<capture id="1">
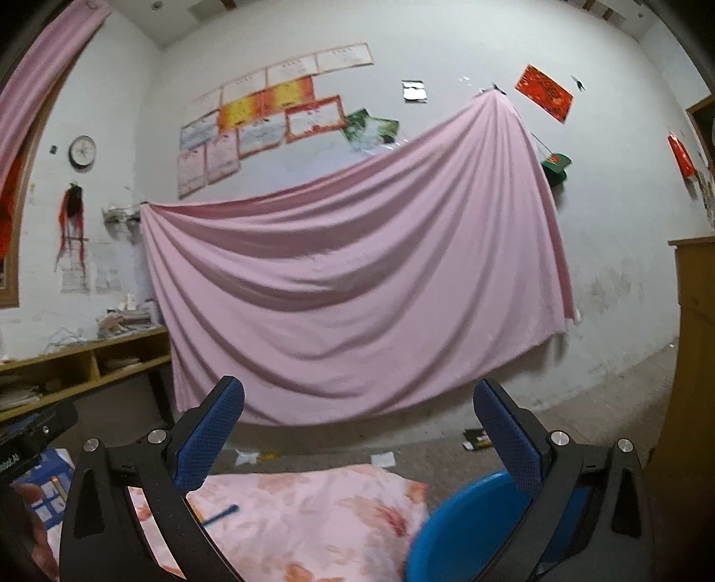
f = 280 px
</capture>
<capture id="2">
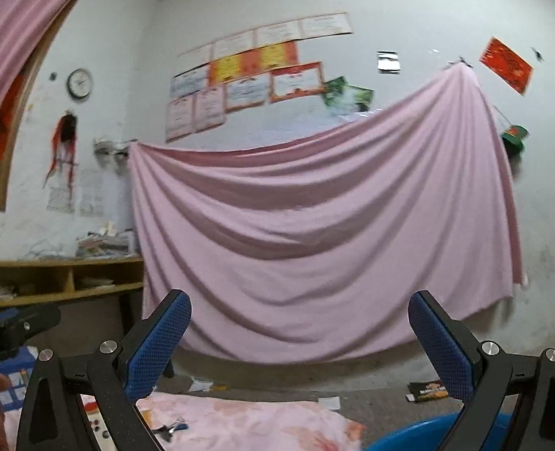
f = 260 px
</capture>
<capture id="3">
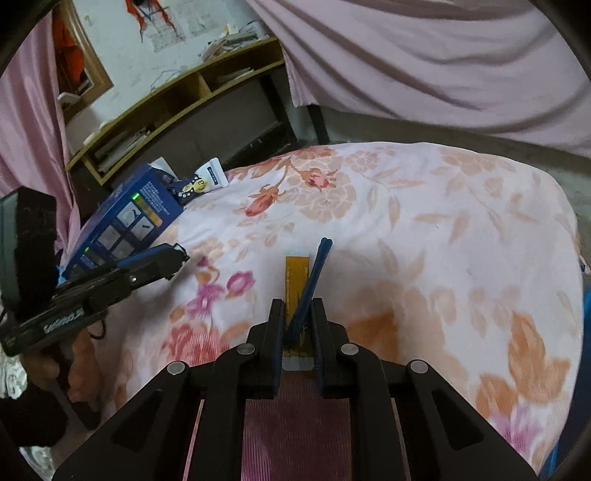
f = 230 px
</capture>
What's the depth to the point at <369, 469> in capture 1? 12.6 in from the camera.
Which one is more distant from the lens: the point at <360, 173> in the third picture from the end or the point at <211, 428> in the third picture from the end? Looks like the point at <360, 173> in the third picture from the end.
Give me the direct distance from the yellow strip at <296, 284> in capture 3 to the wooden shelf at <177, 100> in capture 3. My estimate is 41.8 in.
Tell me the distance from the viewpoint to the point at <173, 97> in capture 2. Maybe 54.2 in.
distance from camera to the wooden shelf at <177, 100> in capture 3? That's 30.0 in.
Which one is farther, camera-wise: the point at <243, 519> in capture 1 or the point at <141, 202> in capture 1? That's the point at <141, 202> in capture 1.
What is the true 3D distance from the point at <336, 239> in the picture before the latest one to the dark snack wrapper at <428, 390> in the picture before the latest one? Around 32.2 in, point to point.
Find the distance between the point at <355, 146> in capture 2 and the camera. Somewhere near 39.8 in.
